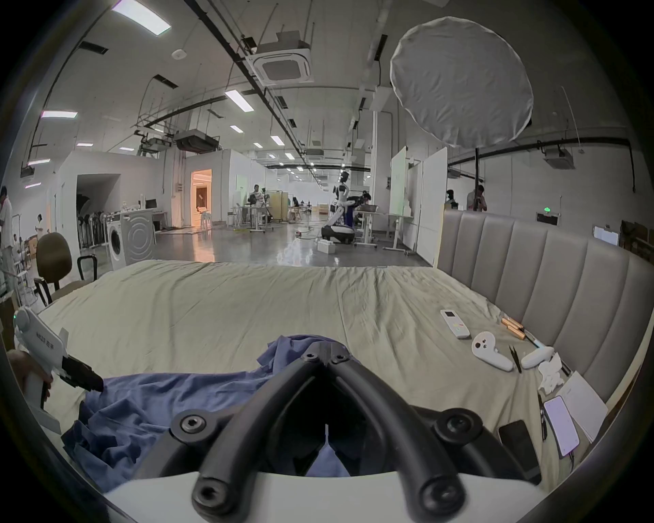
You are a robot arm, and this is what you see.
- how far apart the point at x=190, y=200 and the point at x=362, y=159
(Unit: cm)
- Around 688 centimetres.
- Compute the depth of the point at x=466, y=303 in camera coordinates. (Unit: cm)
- Looks like 60 centimetres.
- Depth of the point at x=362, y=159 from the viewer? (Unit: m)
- About 6.70 metres from the camera.
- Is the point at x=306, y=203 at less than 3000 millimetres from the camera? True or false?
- false
